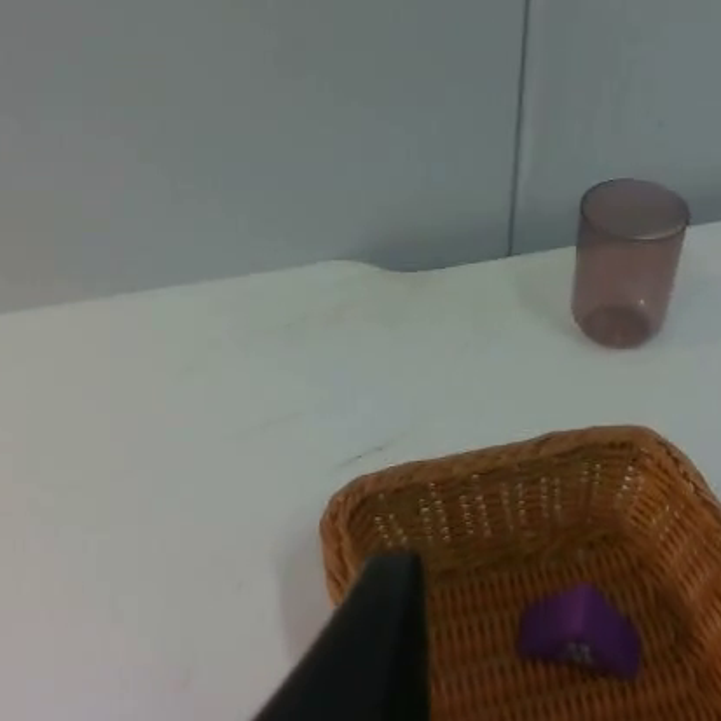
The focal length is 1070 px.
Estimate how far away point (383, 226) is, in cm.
81.4
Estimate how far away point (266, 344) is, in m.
0.737
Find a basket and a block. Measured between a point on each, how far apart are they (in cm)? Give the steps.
Basket: at (489, 482), depth ≈ 57.1 cm
Block: at (580, 632), depth ≈ 52.2 cm
Offset across the image ≈ 7.8 cm
Depth offset = 57.1 - 52.2 = 4.9 cm
Straight-line distance = sqrt(offset across the image^2 + depth offset^2) = sqrt(7.8^2 + 4.9^2) = 9.2 cm
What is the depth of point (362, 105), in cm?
74.2
